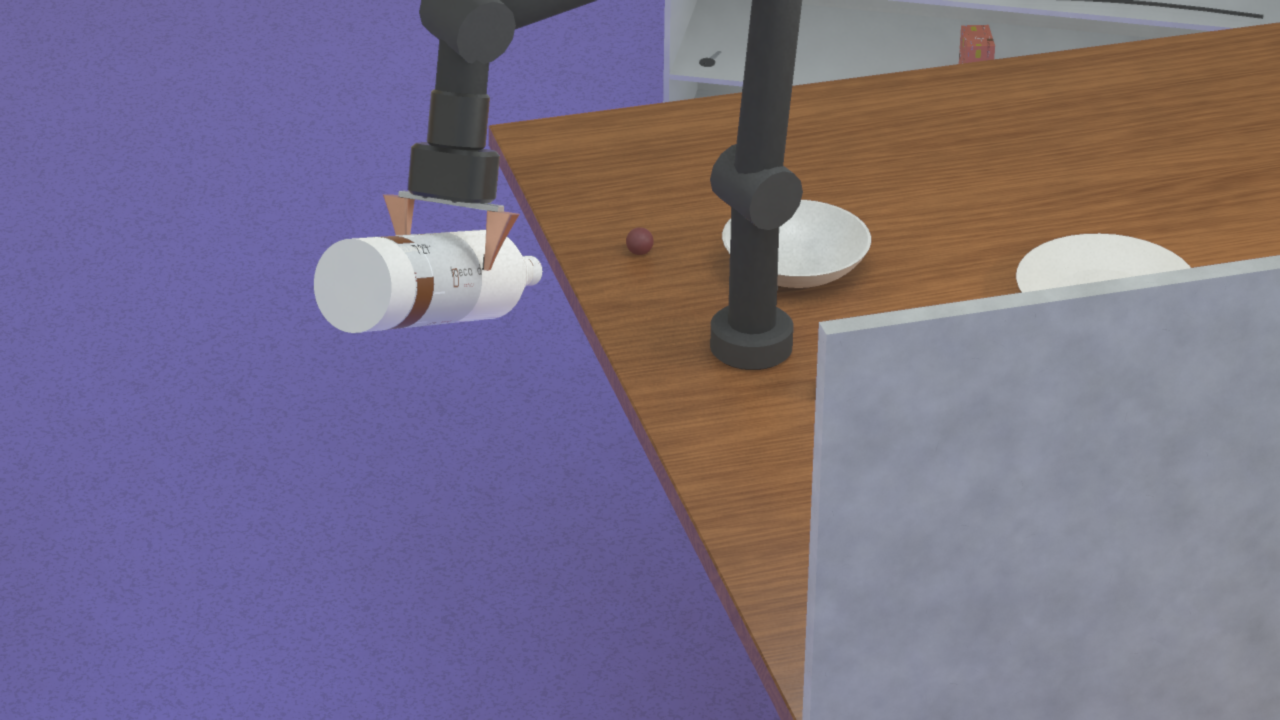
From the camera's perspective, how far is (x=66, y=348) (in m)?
5.23

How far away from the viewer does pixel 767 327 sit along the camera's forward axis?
4.04 m

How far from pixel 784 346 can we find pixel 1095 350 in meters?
0.75

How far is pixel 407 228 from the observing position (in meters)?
3.81

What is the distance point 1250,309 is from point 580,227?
1.10 m

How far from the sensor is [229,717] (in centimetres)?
457.0

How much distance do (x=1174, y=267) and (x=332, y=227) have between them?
165.4cm

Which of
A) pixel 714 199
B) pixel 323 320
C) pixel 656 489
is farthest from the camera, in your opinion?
pixel 323 320

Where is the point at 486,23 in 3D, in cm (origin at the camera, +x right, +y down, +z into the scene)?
(-14.6, -32.0, 372.9)

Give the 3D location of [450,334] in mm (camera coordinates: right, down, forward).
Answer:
(-255, -34, 5273)

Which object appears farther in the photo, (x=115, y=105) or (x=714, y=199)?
(x=115, y=105)

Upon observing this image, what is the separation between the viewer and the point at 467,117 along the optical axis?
3.75 metres

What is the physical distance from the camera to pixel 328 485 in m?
4.97

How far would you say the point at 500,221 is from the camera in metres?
3.75

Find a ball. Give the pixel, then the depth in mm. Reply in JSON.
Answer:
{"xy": [639, 241], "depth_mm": 4218}

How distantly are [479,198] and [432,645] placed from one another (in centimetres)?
106.9

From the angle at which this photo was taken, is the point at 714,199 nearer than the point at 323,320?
Yes

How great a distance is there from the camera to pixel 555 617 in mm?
4741
